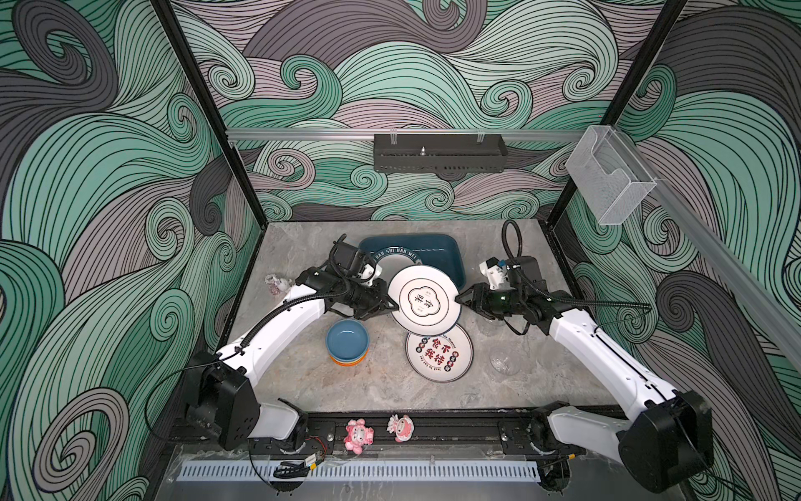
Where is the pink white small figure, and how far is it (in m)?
(403, 428), 0.734 m
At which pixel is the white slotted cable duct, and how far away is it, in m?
(416, 471), 0.707 m
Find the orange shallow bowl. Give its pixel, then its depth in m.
(346, 364), 0.815 m
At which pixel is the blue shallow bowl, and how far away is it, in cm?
(347, 341), 83.2 cm
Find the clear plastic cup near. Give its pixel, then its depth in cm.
(502, 362), 87.3 cm
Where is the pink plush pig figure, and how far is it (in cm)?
(358, 436), 72.0 cm
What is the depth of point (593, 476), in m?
0.70
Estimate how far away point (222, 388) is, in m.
0.40
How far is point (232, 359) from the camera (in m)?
0.43
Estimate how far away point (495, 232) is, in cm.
122.6
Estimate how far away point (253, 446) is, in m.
0.73
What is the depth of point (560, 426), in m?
0.61
